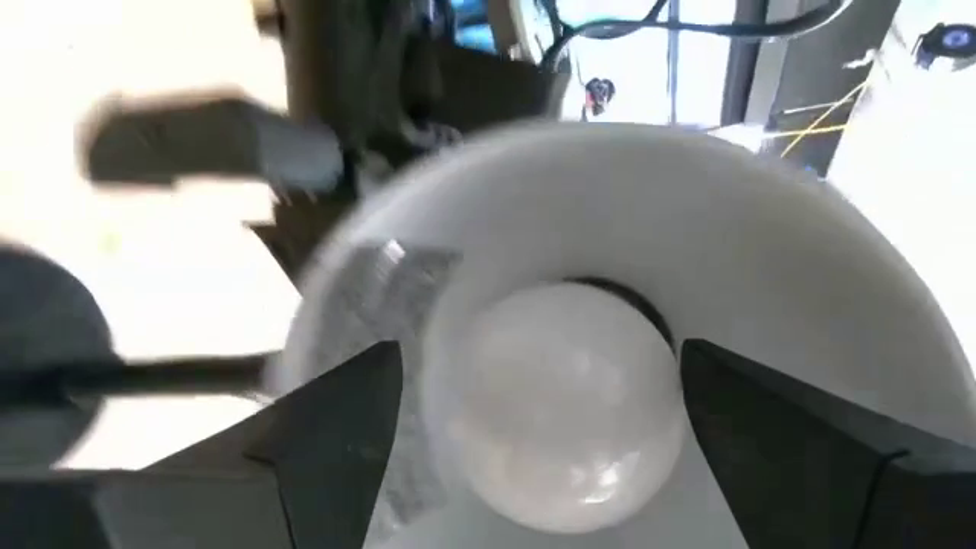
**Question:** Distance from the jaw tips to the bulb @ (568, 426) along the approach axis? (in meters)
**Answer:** 0.006 m.

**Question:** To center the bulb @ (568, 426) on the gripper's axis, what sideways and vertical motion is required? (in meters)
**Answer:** Right 0.007 m / down 0.022 m.

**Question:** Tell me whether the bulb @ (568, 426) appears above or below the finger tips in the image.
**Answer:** Below.

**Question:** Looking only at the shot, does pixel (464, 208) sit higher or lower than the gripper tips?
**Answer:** Higher.

